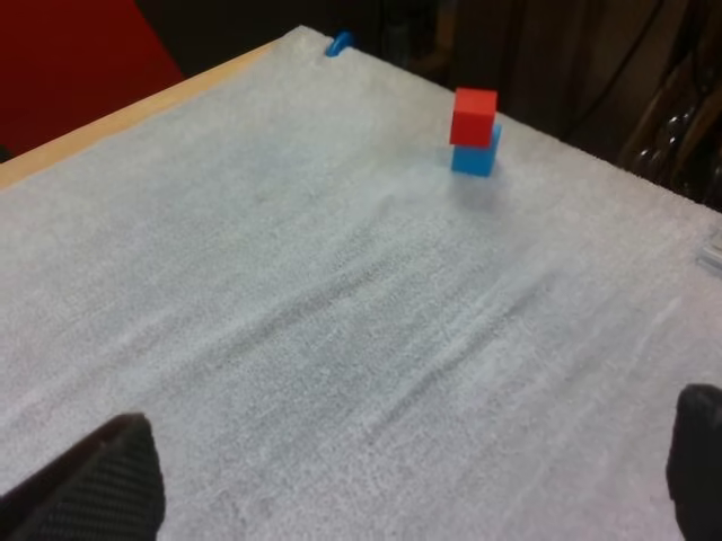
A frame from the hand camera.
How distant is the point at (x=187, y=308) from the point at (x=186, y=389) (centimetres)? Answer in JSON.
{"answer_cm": 7.6}
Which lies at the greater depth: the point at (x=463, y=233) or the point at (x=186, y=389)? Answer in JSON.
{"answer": "point at (x=463, y=233)"}
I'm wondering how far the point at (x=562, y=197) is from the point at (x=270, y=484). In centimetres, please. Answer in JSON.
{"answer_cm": 37.9}
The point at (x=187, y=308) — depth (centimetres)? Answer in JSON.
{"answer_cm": 52.4}
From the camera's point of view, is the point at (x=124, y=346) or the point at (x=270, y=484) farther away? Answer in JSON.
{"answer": "point at (x=124, y=346)"}
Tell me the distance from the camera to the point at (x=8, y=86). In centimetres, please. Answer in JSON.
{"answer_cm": 89.8}
